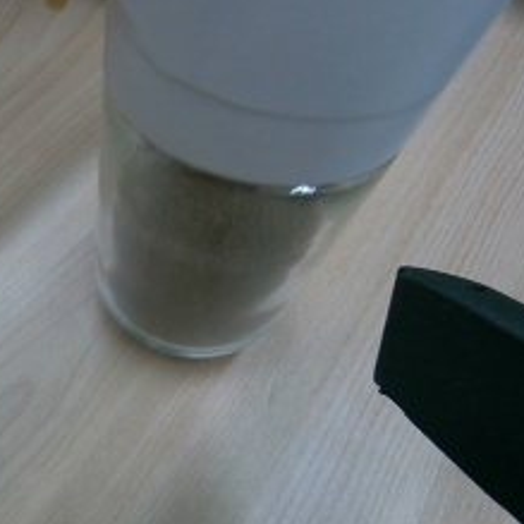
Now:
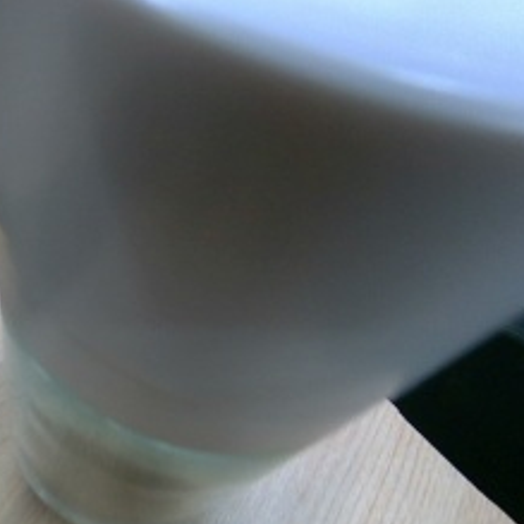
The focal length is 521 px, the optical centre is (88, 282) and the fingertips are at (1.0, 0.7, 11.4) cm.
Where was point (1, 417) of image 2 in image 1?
[87, 279]
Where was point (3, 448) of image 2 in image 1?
[90, 302]
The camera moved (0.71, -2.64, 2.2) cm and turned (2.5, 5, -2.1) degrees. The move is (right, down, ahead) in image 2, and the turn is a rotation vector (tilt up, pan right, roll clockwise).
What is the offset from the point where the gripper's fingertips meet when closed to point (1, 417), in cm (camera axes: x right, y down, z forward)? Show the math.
Same point in image 1: (87, 279)
Lens distortion: small
Corrected for the turn = (87, 279) rotated by (-2.5, -5, 2.1) degrees = (41, 301)
Parallax in y = 301 - 417 = -116 px
Pixels from centre = 301 - 282 = 19 px
Depth = (focal length * move down - pixels from centre * move ahead) / parallax = (521 * (-2.64) - 19 * 2.2) / (-116) = (-1375.44 - 41.8) / (-116) = -1417.24 / (-116) = 12.2 cm
Right of the camera = (x - centre x) * depth / focal length = (1 - 88) * 12.2 / 521 = -2.0 cm
Down from the camera = (y - centre y) * depth / focal length = (417 - 282) * 12.2 / 521 = 3.2 cm
From the fingertips = (right, down, depth) - fingertips = (-2.0, 3.2, 12.2) - (1.0, 0.7, 11.4) = (-3.0, 2.5, 0.8) cm
Would the fingertips close on that exact spot? no
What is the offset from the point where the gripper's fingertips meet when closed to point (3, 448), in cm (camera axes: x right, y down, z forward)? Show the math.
Same point in image 1: (90, 302)
Lens distortion: small
Corrected for the turn = (90, 302) rotated by (-2.5, -5, 2.1) degrees = (43, 324)
Parallax in y = 324 - 448 = -124 px
Pixels from centre = 324 - 282 = 42 px
Depth = (focal length * move down - pixels from centre * move ahead) / parallax = (521 * (-2.64) - 42 * 2.2) / (-124) = (-1375.44 - 92.4) / (-124) = -1467.84 / (-124) = 11.8 cm
Right of the camera = (x - centre x) * depth / focal length = (3 - 88) * 11.8 / 521 = -1.9 cm
Down from the camera = (y - centre y) * depth / focal length = (448 - 282) * 11.8 / 521 = 3.8 cm
From the fingertips = (right, down, depth) - fingertips = (-1.9, 3.8, 11.8) - (1.0, 0.7, 11.4) = (-2.9, 3.1, 0.4) cm
Would the fingertips close on that exact spot? no
